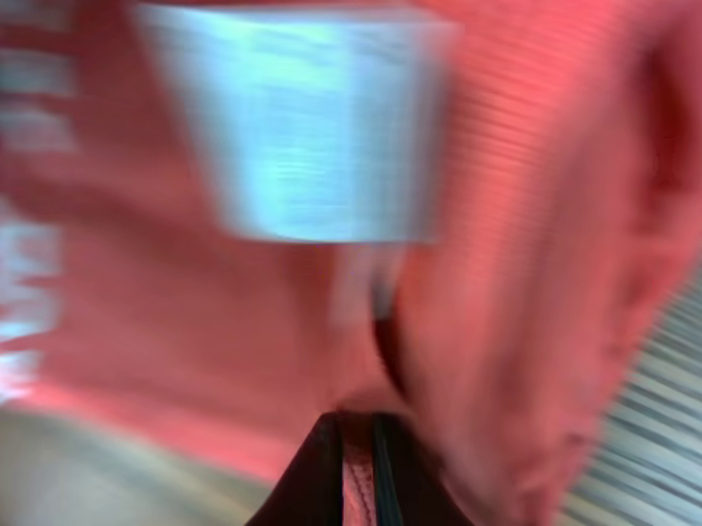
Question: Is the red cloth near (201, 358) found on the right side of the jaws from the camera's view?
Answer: no

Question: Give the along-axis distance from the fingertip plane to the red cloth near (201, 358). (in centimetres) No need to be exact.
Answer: I'd say 4 centimetres.

